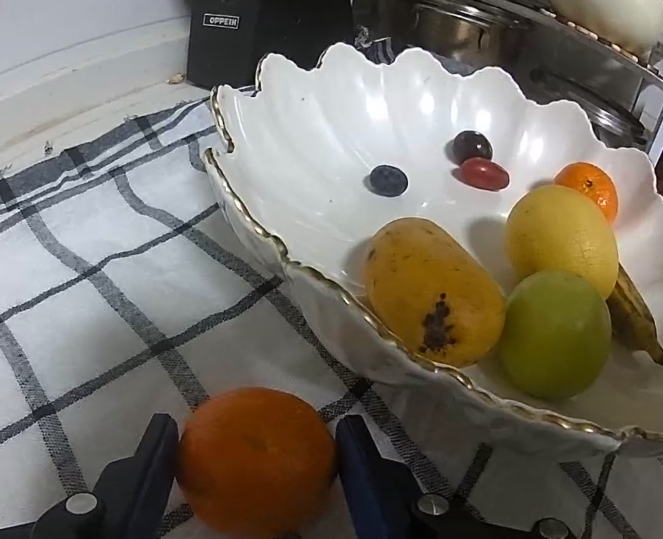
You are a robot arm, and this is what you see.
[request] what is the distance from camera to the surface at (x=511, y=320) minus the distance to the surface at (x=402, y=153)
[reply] -12.3 centimetres
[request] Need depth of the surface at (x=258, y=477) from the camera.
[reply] 8.9 centimetres
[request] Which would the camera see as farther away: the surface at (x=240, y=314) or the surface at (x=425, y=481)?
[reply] The surface at (x=240, y=314)
